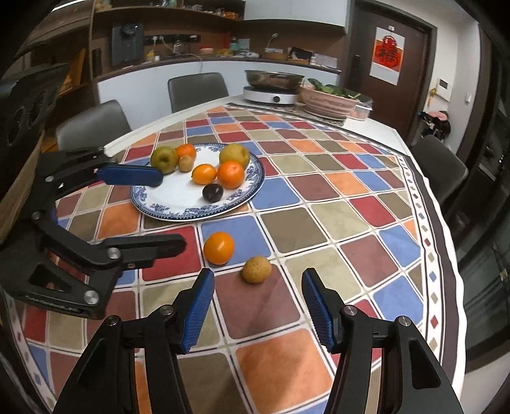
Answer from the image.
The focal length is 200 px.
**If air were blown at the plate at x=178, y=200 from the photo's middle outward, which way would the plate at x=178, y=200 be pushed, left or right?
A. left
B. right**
A

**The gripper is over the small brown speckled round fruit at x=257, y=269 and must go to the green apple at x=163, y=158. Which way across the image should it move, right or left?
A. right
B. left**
B

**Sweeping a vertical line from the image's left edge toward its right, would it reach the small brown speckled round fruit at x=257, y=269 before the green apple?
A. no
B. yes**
A

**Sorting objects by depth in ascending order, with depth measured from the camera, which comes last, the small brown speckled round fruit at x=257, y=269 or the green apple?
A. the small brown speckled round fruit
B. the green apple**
B

